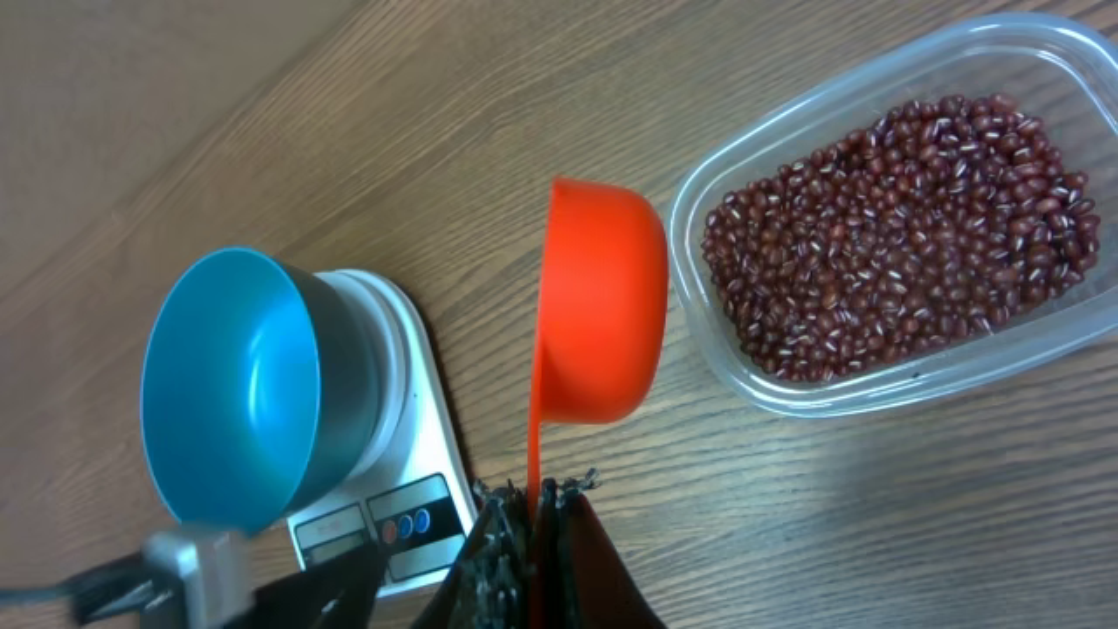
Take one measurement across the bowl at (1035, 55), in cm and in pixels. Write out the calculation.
Actual size ~ 12.2 cm
Edges: (861, 65), (968, 386)
Size in the image = sqrt((968 - 861)**2 + (386 - 65)**2) = 338 px
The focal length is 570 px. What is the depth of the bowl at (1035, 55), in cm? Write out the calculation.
Distance from the camera = focal length * actual size / size in the image = 570 * 12.2 / 338 = 20.6 cm
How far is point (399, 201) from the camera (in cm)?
41.0
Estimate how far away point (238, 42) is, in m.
0.456
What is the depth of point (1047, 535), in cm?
22.9
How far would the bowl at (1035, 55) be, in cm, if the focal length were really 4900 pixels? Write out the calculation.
Distance from the camera = focal length * actual size / size in the image = 4900 * 12.2 / 338 = 176.9 cm
